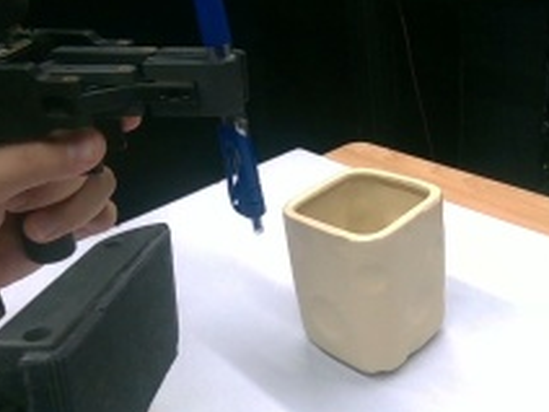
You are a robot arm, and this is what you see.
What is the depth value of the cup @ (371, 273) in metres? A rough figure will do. 0.32 metres
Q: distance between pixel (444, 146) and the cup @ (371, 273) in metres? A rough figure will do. 1.47 metres
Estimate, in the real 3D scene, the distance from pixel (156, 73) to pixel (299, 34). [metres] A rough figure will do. 1.21 metres
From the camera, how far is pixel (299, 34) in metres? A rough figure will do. 1.39 metres
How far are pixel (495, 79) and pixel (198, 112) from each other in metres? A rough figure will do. 1.54 metres
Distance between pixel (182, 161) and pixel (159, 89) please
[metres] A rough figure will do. 1.02 metres
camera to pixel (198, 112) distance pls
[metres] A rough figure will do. 0.25 metres
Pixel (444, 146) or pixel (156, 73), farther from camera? pixel (444, 146)
